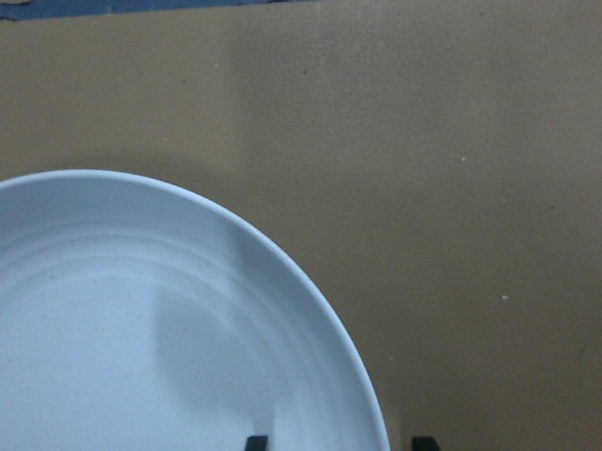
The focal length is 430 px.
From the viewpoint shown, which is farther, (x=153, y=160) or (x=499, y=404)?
(x=153, y=160)

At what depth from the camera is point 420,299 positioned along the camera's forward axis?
0.557 ft

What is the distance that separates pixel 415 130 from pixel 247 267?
86 millimetres

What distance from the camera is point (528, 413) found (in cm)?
16.3

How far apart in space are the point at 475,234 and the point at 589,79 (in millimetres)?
76

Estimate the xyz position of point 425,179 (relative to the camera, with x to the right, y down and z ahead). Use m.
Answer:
(0.049, -0.018, 0.173)

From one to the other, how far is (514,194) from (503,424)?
0.087m

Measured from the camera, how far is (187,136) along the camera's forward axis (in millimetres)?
185

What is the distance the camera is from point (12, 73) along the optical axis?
196mm

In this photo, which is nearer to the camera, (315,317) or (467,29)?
(315,317)

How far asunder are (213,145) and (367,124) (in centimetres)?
6.5

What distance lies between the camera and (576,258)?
16.5 centimetres

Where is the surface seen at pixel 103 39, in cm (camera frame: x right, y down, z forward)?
(-8.8, -8.2, 19.2)

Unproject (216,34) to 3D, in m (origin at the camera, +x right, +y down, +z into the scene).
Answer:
(-0.037, -0.082, 0.187)

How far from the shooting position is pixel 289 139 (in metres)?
0.180

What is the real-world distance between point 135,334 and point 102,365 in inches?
0.72

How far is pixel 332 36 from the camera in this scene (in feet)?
0.595

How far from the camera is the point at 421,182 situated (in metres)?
0.173

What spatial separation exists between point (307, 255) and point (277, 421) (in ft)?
0.213

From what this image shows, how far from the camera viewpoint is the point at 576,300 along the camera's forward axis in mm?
164
